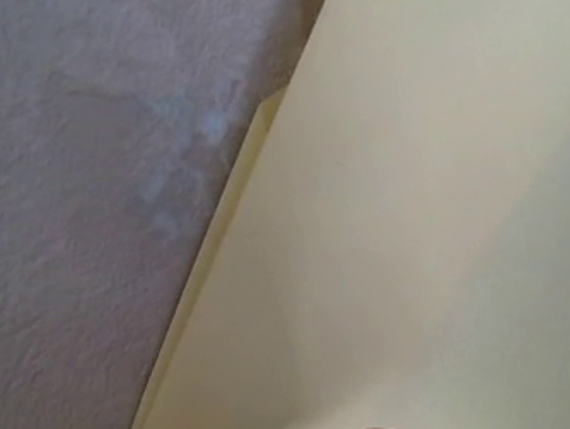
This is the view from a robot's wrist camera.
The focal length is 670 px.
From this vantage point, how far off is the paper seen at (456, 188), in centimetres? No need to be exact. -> It's roughly 11 cm from the lens.
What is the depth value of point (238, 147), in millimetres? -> It's 82 mm away.
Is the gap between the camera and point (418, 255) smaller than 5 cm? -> No
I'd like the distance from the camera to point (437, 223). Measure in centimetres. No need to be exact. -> Looks like 11 cm.
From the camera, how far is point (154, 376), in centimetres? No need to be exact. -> It's roughly 8 cm from the lens.
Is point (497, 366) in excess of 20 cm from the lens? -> No
